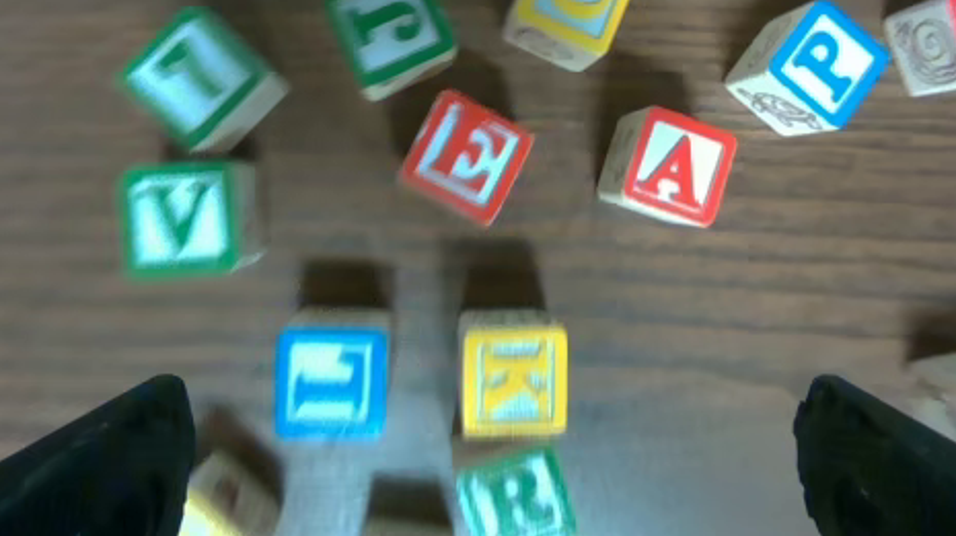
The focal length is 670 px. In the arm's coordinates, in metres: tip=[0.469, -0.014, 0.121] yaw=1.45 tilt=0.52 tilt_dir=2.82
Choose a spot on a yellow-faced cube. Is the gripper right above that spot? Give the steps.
Yellow-faced cube: pixel (515, 350)
Spot straight below the gripper: (442, 300)
Gap right in the picture ≈ 0.020 m
Gap up in the picture ≈ -0.011 m
Picture right, in the arm's axes = (cos(yaw), sin(yaw)) = (cos(1.45), sin(1.45)) = (0.121, 0.993)
Picture up, in the arm's axes = (-sin(yaw), cos(yaw)) = (-0.993, 0.121)
Move = gap right × picture right + gap up × picture up = 0.020 × (0.121, 0.993) + (-0.011) × (-0.993, 0.121) = (0.013, 0.019) m
Target = tip + move = (0.469, -0.014) + (0.013, 0.019) = (0.482, 0.005) m
Length of the move = √(0.013² + 0.019²) = 0.023 m
Lined up (within 0.02 m)? 0.023 ≥ 0.02, so no
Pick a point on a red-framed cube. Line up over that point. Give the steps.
Red-framed cube: pixel (469, 155)
Spot straight below the gripper: (442, 300)
Gap right in the picture ≈ 0.006 m
Gap up in the picture ≈ 0.045 m
Picture right, in the arm's axes = (cos(yaw), sin(yaw)) = (cos(1.45), sin(1.45)) = (0.121, 0.993)
Picture up, in the arm's axes = (-sin(yaw), cos(yaw)) = (-0.993, 0.121)
Move = gap right × picture right + gap up × picture up = 0.006 × (0.121, 0.993) + 0.045 × (-0.993, 0.121) = (-0.044, 0.011) m
Target = tip + move = (0.469, -0.014) + (-0.044, 0.011) = (0.425, -0.003) m
Length of the move = √((-0.044)² + 0.011²) = 0.045 m
Lined up to begin with (within 0.02 m)? 0.045 ≥ 0.02, so no
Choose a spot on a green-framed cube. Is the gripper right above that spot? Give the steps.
Green-framed cube: pixel (387, 15)
Spot straight below the gripper: (442, 300)
Gap right in the picture ≈ -0.018 m
Gap up in the picture ≈ 0.084 m
Picture right, in the arm's axes = (cos(yaw), sin(yaw)) = (cos(1.45), sin(1.45)) = (0.121, 0.993)
Picture up, in the arm's axes = (-sin(yaw), cos(yaw)) = (-0.993, 0.121)
Move = gap right × picture right + gap up × picture up = -0.018 × (0.121, 0.993) + 0.084 × (-0.993, 0.121) = (-0.086, -0.008) m
Target = tip + move = (0.469, -0.014) + (-0.086, -0.008) = (0.383, -0.022) m
Length of the move = √((-0.086)² + (-0.008)²) = 0.086 m
Lined up (within 0.02 m)? 0.086 ≥ 0.02, so no
